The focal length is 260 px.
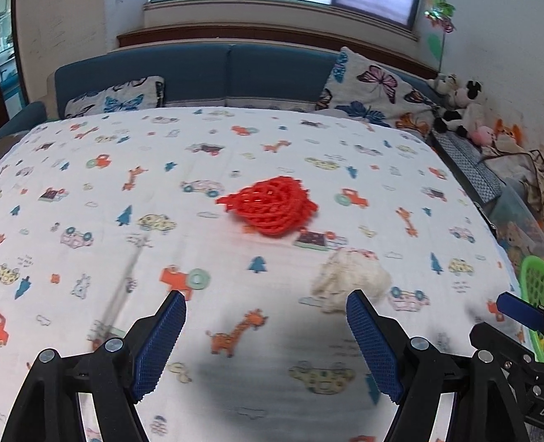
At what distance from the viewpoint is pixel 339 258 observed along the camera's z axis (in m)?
0.194

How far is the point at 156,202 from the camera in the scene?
276 millimetres

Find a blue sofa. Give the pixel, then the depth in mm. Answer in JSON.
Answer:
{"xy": [232, 69], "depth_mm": 1029}

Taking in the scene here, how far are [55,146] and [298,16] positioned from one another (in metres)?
1.740

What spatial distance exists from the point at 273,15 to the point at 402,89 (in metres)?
1.060

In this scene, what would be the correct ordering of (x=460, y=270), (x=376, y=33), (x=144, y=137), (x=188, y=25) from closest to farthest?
(x=460, y=270)
(x=144, y=137)
(x=188, y=25)
(x=376, y=33)

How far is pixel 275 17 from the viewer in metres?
1.357

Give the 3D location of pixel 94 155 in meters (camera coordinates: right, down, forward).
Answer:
(-0.289, -0.110, 0.334)

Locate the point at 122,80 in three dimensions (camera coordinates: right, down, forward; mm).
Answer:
(-744, -716, 985)

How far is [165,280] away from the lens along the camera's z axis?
0.211 meters

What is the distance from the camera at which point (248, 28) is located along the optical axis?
1126 millimetres

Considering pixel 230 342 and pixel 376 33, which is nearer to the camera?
pixel 230 342

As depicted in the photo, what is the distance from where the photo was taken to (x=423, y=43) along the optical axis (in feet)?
4.246

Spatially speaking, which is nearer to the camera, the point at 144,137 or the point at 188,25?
the point at 144,137

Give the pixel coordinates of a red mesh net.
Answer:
(271,207)

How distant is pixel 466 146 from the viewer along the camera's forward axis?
925 millimetres

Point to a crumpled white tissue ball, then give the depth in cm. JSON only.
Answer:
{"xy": [350, 278], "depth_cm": 18.4}

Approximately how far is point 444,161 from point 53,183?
1464 millimetres

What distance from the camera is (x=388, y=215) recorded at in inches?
12.02

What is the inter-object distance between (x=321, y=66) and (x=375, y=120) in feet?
1.163
